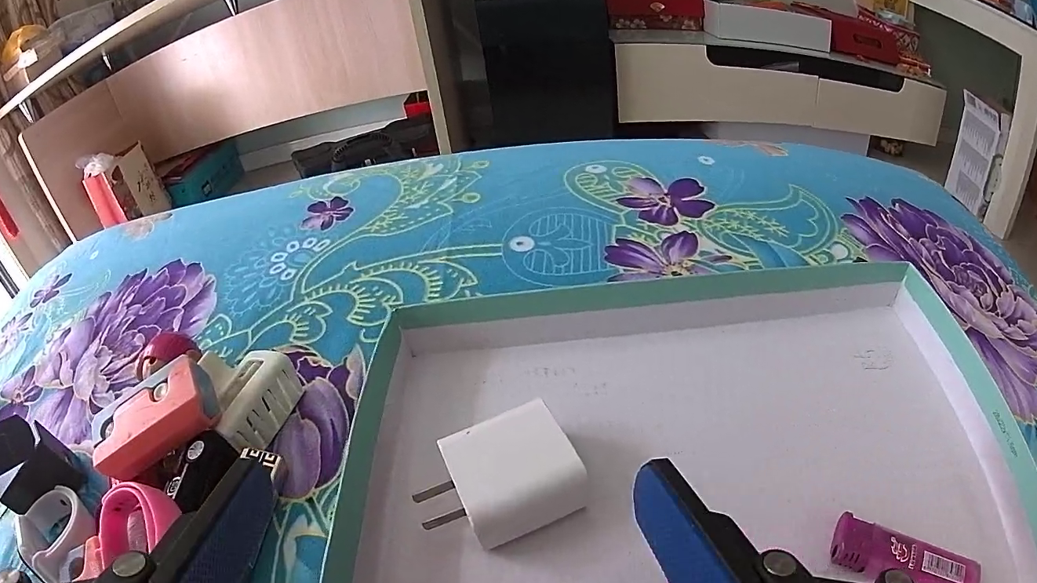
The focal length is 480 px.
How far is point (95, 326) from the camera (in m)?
0.328
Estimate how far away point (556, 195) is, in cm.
31.6
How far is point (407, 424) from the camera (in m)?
0.208
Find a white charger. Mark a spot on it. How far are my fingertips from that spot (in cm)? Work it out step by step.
Where the fingertips would meet: pixel (453, 464), depth: about 12.9 cm
White charger: pixel (515, 471), depth: about 15.5 cm
Forward = object depth - fingertip depth = 15.5 - 12.9 = 2.6 cm
Right of the fingertips: about 2.1 cm
Down from the fingertips: about 1.0 cm
Total distance = sqrt(forward^2 + right^2 + down^2) = sqrt(2.6^2 + 2.1^2 + 1.0^2) = 3.5 cm
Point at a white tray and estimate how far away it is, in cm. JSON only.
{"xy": [372, 420], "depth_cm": 19.1}
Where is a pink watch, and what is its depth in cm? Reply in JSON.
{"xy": [135, 517], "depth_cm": 17.4}
